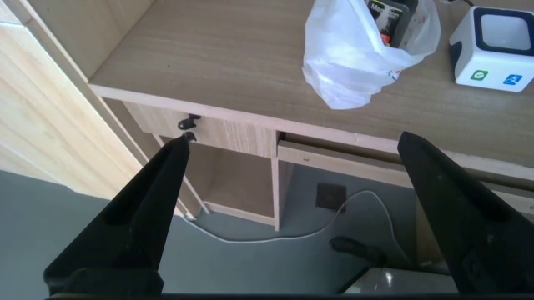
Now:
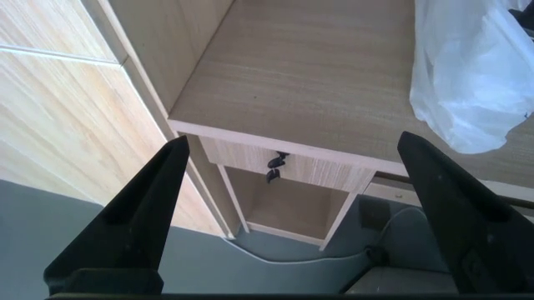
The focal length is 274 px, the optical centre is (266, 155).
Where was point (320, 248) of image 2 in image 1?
[275, 228]
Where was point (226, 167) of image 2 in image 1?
[161, 137]
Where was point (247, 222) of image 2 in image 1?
[204, 201]
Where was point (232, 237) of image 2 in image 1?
[192, 217]
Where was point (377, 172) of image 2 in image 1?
[282, 134]
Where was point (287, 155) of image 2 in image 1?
[199, 118]
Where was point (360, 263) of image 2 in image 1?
[313, 242]
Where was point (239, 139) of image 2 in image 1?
[150, 101]
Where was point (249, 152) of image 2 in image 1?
[167, 117]
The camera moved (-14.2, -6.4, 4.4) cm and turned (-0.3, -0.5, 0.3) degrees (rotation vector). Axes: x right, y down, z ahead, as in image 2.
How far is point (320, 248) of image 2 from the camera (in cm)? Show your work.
In image 1: (275, 228)
Lens distortion: small
Corrected for the turn = (275, 228) rotated by (0.3, 0.5, -0.3) degrees = (278, 226)
Parallax in x = 278 - 320 = -42 px
Pixels from centre = 278 - 266 = 12 px
Depth = (focal length * move right - pixels from centre * move ahead) / parallax = (274 * (-14.2) - 12 * 4.4) / (-42) = (-3890.8 - 52.8) / (-42) = -3943.6 / (-42) = 93.9 cm
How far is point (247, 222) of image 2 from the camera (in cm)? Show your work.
In image 1: (204, 201)
Lens distortion: small
Corrected for the turn = (204, 201) rotated by (0.3, 0.5, -0.3) degrees = (207, 200)
Parallax in x = 207 - 247 = -40 px
Pixels from centre = 207 - 266 = -59 px
Depth = (focal length * move right - pixels from centre * move ahead) / parallax = (274 * (-14.2) - (-59) * 4.4) / (-40) = (-3890.8 - (-259.6)) / (-40) = -3631.2 / (-40) = 90.8 cm
